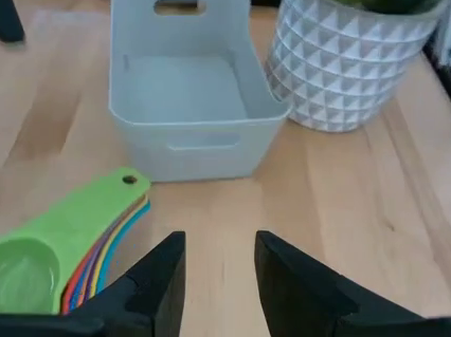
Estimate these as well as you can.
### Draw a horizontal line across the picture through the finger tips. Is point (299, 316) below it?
yes

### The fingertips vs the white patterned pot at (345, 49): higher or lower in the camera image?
lower

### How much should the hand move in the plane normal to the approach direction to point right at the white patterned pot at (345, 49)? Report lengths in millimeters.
right 118 mm, then up 65 mm

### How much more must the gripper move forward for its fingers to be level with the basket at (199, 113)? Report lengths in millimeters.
about 265 mm

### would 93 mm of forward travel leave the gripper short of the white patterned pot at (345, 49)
yes

